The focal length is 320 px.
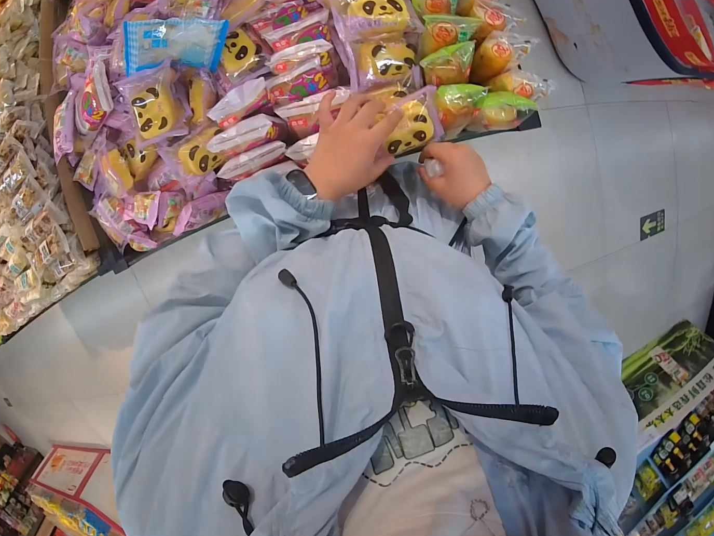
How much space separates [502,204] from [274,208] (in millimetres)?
260

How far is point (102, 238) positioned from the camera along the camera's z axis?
47.2 cm

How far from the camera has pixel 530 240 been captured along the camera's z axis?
352mm

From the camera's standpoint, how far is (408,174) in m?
0.53

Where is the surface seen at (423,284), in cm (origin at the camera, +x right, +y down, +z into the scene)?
(4.5, 1.1, 21.7)

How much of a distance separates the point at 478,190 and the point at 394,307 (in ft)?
0.76

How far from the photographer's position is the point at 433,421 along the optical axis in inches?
6.49

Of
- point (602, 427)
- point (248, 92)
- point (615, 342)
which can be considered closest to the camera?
point (602, 427)

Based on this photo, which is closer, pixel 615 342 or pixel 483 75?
pixel 615 342

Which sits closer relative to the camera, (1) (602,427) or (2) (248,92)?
(1) (602,427)

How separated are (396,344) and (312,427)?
74mm

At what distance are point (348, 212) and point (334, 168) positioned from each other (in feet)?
0.23

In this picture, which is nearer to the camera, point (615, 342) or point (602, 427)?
point (602, 427)

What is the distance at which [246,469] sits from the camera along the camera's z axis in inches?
5.52

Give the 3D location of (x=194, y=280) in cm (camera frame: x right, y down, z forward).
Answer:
(-16.7, 1.2, 29.9)

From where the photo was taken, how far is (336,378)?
17.7cm

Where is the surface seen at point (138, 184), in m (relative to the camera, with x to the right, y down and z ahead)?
(-0.390, -0.153, 0.463)

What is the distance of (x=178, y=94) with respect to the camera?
38.8cm

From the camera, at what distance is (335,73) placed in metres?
0.43

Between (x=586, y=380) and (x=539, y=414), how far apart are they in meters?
0.12

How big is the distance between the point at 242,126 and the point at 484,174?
0.32 m

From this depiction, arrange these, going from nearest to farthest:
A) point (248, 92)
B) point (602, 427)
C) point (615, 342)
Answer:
1. point (602, 427)
2. point (615, 342)
3. point (248, 92)

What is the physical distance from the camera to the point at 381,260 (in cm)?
23.5
